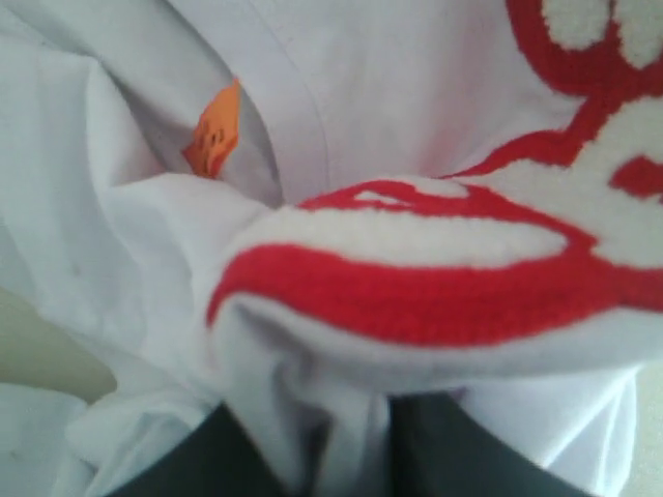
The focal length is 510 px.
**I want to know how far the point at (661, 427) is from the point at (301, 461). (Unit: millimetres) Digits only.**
191

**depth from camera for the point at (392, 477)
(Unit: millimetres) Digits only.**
63

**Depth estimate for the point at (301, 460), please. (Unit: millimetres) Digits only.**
67

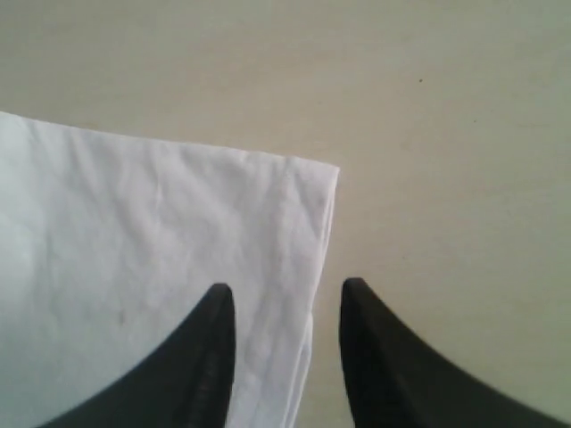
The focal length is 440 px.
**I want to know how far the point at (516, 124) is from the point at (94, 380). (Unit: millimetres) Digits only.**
206

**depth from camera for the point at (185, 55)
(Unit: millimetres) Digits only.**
210

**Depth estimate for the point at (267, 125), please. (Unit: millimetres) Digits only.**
195

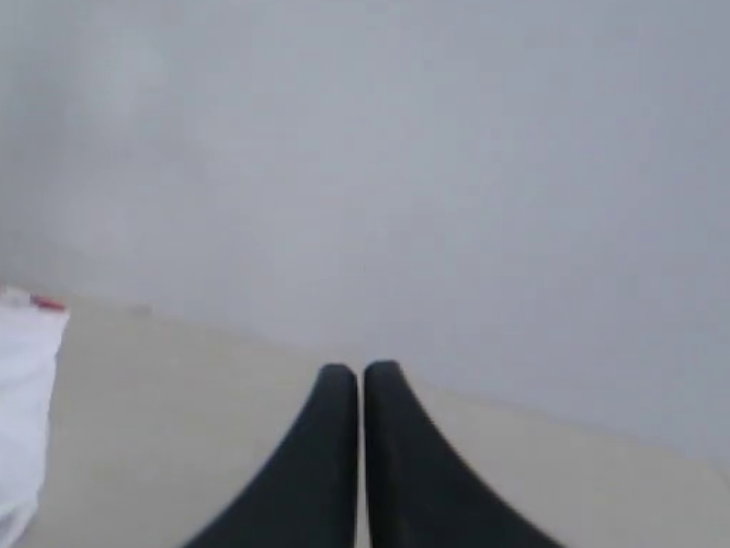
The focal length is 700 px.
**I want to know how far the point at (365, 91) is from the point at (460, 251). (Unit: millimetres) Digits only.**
152

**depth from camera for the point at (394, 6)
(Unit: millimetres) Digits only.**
506

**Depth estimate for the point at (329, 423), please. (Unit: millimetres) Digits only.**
96

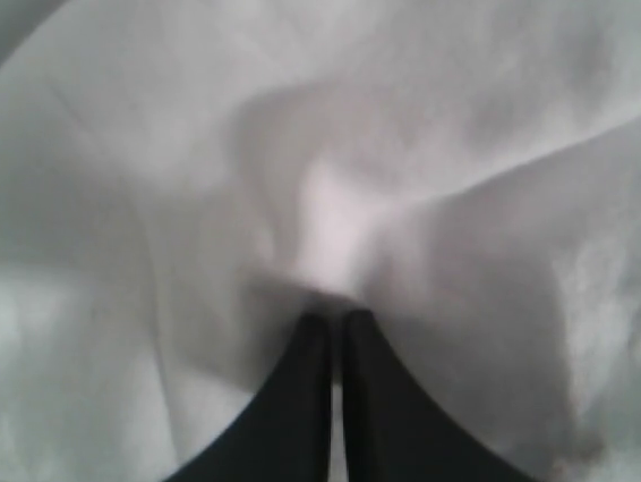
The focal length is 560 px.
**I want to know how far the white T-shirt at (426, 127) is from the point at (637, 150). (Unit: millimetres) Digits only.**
40

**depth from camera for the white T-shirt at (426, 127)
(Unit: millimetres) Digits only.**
109

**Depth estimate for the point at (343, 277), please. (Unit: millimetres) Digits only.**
119

